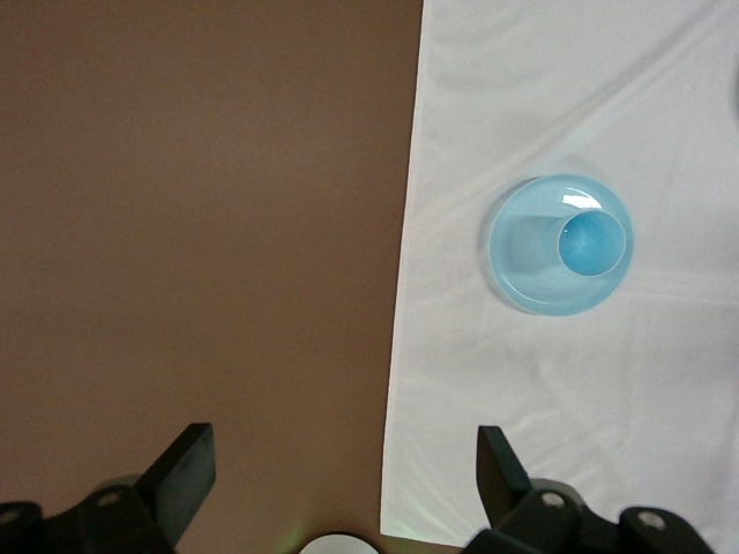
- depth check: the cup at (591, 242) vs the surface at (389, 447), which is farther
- I'd go with the surface at (389, 447).
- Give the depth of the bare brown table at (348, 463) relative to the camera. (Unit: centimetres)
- 66 cm.
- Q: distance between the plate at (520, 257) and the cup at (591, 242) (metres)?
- It's about 0.09 m.
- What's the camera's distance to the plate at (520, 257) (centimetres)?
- That's 59 cm.
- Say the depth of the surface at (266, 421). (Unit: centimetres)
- The depth is 66 cm.
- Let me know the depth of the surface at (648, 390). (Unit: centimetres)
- Around 62 cm.
